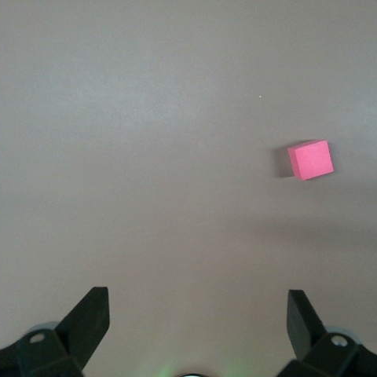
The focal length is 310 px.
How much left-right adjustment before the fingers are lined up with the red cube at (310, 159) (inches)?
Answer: Right 7.0 inches
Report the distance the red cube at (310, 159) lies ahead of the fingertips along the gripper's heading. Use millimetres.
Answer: ~397 millimetres
